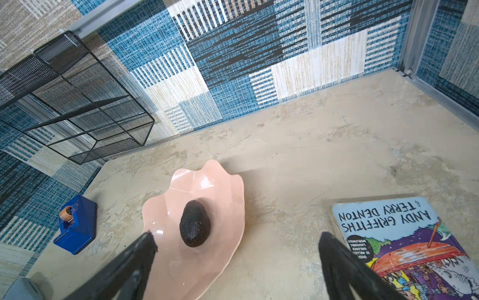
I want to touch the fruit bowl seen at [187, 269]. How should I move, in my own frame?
The fingertips need to go 3.5 in to the left, 9.3 in down and 4.8 in forward.
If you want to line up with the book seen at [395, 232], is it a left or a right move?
Right, no doubt.
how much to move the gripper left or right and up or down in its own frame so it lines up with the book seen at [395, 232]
The alignment correction needed for the book seen at [395, 232] in the gripper frame is 8.5 in to the right and 4.4 in down.
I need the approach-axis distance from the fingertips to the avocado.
It's 6.8 in.
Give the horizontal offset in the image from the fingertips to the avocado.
Around 3.1 in to the left.
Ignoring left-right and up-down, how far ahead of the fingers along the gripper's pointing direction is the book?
Something like 3.6 in.
